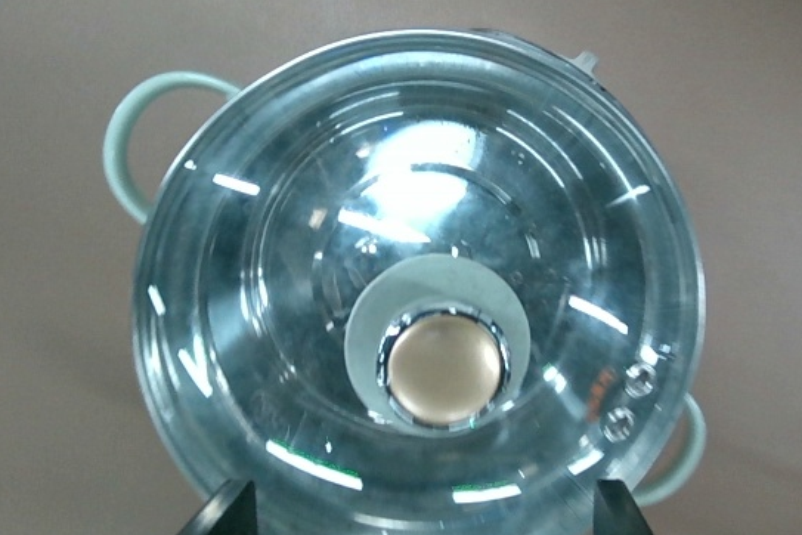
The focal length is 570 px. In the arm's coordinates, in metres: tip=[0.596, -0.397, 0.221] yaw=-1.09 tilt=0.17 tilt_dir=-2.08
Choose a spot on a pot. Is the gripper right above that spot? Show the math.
Pot: pixel (418, 314)
Where the gripper would land: (423, 435)
Offset right in the image ≈ 0.000 m
Offset up in the image ≈ 0.042 m
Image right, in the arm's axes = (cos(yaw), sin(yaw)) = (cos(-1.09), sin(-1.09)) = (0.462, -0.887)
Image up, in the arm's axes = (-sin(yaw), cos(yaw)) = (0.887, 0.462)
Move = offset right · image right + offset up · image up = 0.000 · (0.462, -0.887) + 0.042 · (0.887, 0.462) = (0.037, 0.019) m
Target = tip + move = (0.596, -0.397) + (0.037, 0.019) = (0.633, -0.378) m
Length of the move = √(0.037² + 0.019²) = 0.042 m
Lined up (within 0.02 m)? 0.042 ≥ 0.02, so no
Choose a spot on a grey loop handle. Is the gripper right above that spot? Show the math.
Grey loop handle: pixel (120, 130)
Where the gripper would land: (423, 435)
Offset right in the image ≈ -0.121 m
Offset up in the image ≈ 0.106 m
Image right, in the arm's axes = (cos(yaw), sin(yaw)) = (cos(-1.09), sin(-1.09)) = (0.462, -0.887)
Image up, in the arm's axes = (-sin(yaw), cos(yaw)) = (0.887, 0.462)
Move = offset right · image right + offset up · image up = -0.121 · (0.462, -0.887) + 0.106 · (0.887, 0.462) = (0.038, 0.156) m
Target = tip + move = (0.596, -0.397) + (0.038, 0.156) = (0.634, -0.241) m
Length of the move = √(0.038² + 0.156²) = 0.161 m
Lined up (within 0.02 m)? 0.161 ≥ 0.02, so no
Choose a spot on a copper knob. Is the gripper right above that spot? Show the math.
Copper knob: pixel (442, 368)
Where the gripper would land: (423, 435)
Offset right in the image ≈ 0.007 m
Offset up in the image ≈ 0.024 m
Image right, in the arm's axes = (cos(yaw), sin(yaw)) = (cos(-1.09), sin(-1.09)) = (0.462, -0.887)
Image up, in the arm's axes = (-sin(yaw), cos(yaw)) = (0.887, 0.462)
Move = offset right · image right + offset up · image up = 0.007 · (0.462, -0.887) + 0.024 · (0.887, 0.462) = (0.025, 0.005) m
Target = tip + move = (0.596, -0.397) + (0.025, 0.005) = (0.621, -0.392) m
Length of the move = √(0.025² + 0.005²) = 0.025 m
Lined up (within 0.02 m)? 0.025 ≥ 0.02, so no
